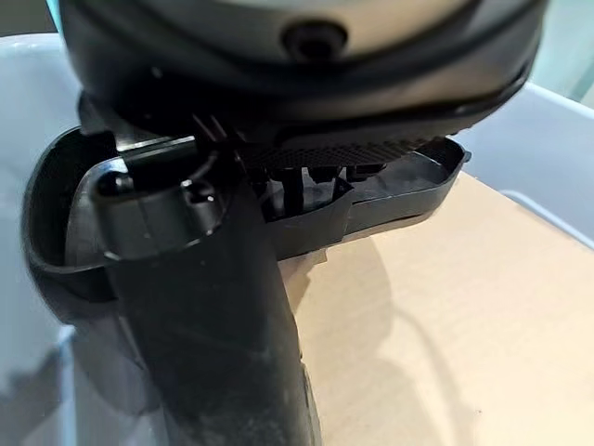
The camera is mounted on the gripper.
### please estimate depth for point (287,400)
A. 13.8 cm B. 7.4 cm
B

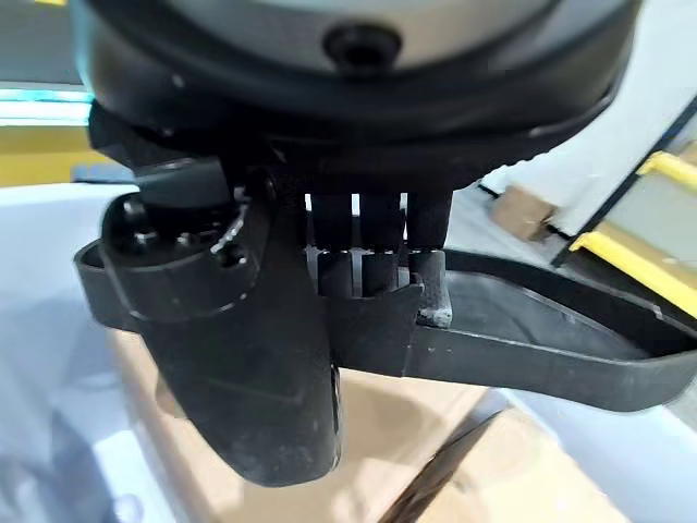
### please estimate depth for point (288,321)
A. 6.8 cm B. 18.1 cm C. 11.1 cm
A

